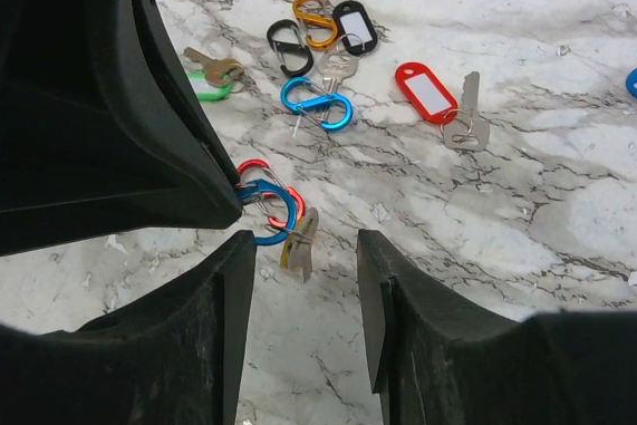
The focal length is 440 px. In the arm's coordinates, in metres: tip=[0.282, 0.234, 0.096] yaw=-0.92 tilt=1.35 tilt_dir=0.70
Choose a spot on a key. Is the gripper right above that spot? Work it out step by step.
Key: at (299, 238)
Spot straight below the gripper: (305, 237)
Gap right in the image: about -0.022 m
Gap up in the image: about 0.029 m
Image right, in the arm's axes = (cos(yaw), sin(yaw)) = (cos(-0.92), sin(-0.92)) = (0.606, -0.796)
Image up, in the arm's axes = (-sin(yaw), cos(yaw)) = (0.796, 0.606)
Move = gap right * image right + gap up * image up = -0.022 * (0.606, -0.796) + 0.029 * (0.796, 0.606) = (0.010, 0.035) m
Goal = tip + move = (0.282, 0.234) + (0.010, 0.035) = (0.292, 0.269) m
Distance to move = sqrt(0.010^2 + 0.035^2) = 0.036 m
Lined up (within 0.02 m)? 0.036 >= 0.02, so no
